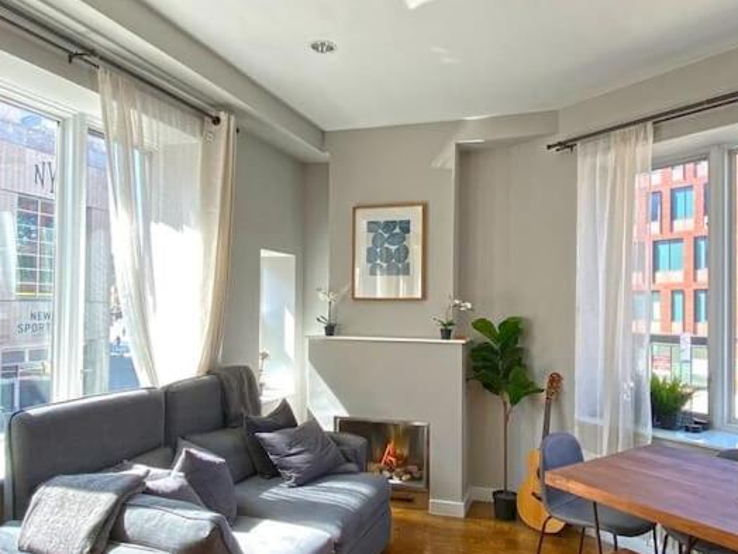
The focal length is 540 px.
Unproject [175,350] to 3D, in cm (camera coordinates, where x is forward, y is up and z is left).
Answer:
(324, -44, 112)

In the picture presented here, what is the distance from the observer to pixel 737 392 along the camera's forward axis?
9.82ft

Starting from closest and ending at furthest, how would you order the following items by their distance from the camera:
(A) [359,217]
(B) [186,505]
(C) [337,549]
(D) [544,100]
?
(B) [186,505] → (C) [337,549] → (D) [544,100] → (A) [359,217]

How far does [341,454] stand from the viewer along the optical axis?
3326 mm

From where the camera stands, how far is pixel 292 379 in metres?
4.68

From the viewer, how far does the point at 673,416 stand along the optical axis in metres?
3.12

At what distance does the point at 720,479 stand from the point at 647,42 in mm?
2180

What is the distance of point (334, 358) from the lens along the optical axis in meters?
4.13

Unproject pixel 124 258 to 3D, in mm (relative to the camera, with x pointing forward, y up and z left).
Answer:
(2909, 87, 1257)

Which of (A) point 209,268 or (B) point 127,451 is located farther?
(A) point 209,268

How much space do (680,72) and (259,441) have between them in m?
3.23

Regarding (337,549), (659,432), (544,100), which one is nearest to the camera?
(337,549)

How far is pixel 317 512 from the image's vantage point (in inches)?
102

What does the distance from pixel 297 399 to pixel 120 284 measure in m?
2.12

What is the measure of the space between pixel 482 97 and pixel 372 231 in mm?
1282

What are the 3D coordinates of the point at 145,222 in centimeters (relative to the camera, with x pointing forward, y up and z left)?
(301, 29, 119)

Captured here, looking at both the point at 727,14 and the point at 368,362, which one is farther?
the point at 368,362

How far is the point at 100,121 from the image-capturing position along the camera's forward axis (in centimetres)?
307

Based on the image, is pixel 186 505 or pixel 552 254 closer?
pixel 186 505

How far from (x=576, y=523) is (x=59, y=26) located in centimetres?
330

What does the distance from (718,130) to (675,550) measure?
239cm

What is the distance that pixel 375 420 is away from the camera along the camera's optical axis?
4.01 meters

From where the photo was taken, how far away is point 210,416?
3211mm
